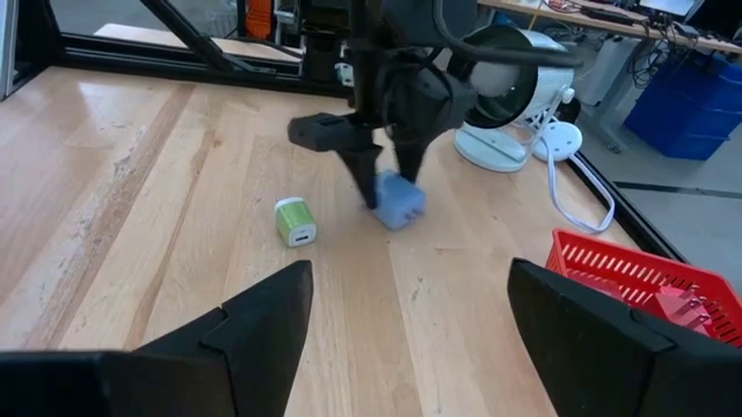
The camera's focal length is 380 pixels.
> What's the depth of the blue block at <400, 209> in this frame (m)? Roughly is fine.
0.35
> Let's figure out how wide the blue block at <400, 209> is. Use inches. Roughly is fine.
2
